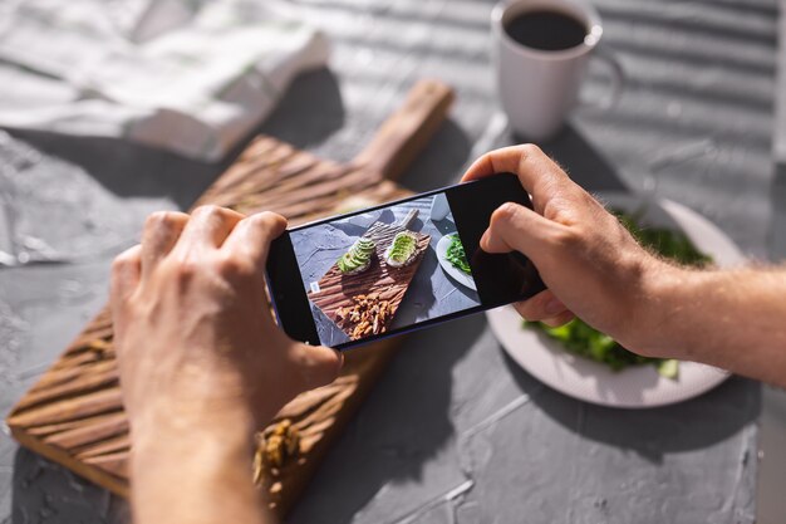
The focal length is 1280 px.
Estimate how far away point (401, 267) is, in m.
0.922
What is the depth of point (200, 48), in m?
1.232
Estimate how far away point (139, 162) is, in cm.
118.6
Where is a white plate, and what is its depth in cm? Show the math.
Position in the image: (599, 375)
Opposite edges: (559, 390), (722, 234)
Size in the image = √((722 - 559)² + (390 - 234)²) = 226 px
Physical size ≈ 18.0 cm
Depth = focal length · physical size / size in the image = 1280 · 18.0 / 226 = 101.9 cm
